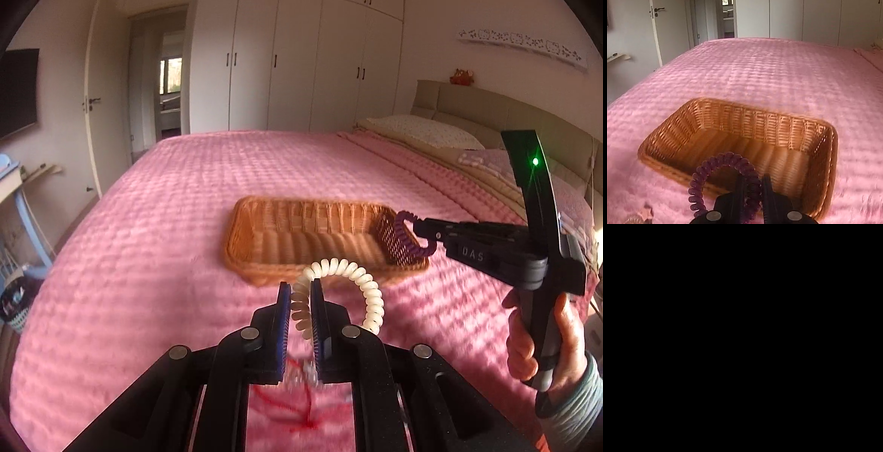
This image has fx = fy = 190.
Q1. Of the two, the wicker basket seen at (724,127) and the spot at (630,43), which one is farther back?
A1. spot at (630,43)

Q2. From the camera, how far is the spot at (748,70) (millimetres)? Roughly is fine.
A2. 679

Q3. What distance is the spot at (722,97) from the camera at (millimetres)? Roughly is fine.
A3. 508

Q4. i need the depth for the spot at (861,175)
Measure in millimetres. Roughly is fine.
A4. 261

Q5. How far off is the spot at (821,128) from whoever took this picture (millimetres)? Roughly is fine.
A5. 294

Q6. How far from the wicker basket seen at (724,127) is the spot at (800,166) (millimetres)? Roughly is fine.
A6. 170

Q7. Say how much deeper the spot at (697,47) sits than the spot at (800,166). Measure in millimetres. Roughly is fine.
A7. 865

